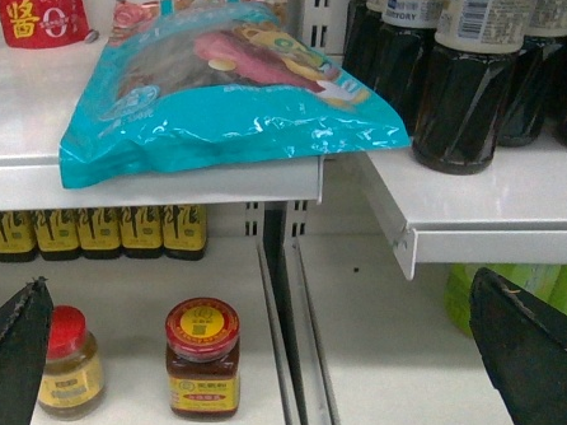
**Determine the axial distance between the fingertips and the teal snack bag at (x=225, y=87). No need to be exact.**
Approx. 9in

